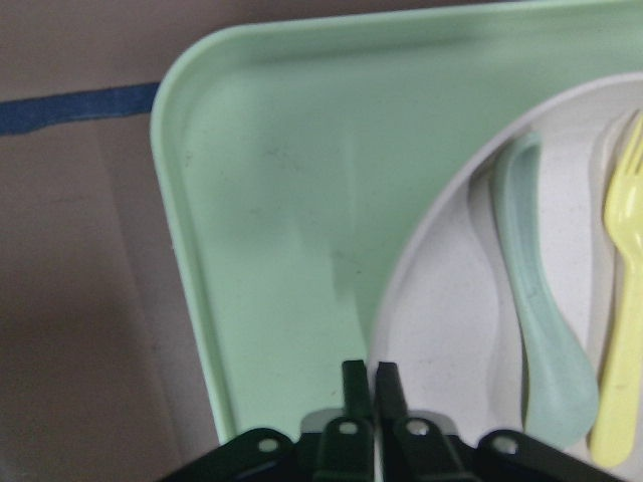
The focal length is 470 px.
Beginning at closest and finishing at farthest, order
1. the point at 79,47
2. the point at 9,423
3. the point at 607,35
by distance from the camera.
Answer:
1. the point at 79,47
2. the point at 9,423
3. the point at 607,35

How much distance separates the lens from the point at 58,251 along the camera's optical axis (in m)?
0.172

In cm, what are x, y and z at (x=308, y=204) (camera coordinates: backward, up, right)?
(-19.4, 1.5, -0.9)

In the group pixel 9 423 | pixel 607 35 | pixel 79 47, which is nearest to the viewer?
pixel 79 47

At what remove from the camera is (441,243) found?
18.2 cm

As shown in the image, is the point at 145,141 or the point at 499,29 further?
the point at 499,29

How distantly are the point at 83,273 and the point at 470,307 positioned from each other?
15.2cm

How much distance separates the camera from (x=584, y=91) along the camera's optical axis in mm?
174

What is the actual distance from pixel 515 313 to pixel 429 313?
0.129 feet

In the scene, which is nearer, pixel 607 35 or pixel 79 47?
pixel 79 47

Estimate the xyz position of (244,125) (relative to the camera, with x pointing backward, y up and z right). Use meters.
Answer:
(-0.179, 0.044, -0.033)

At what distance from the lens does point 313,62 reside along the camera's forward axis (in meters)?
0.180

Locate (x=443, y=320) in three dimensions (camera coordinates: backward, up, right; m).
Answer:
(-0.191, -0.033, 0.046)

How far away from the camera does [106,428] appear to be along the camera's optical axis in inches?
7.62

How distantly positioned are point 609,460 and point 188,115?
250 mm

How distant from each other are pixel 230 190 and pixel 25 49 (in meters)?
0.081

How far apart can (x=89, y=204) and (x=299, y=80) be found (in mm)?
91

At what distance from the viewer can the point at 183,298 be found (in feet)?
0.622

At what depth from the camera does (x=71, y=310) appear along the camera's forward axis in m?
0.179

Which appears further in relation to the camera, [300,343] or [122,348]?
[300,343]

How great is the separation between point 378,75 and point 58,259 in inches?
5.54

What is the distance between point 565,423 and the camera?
211 mm

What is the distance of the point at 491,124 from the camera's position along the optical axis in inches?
8.12
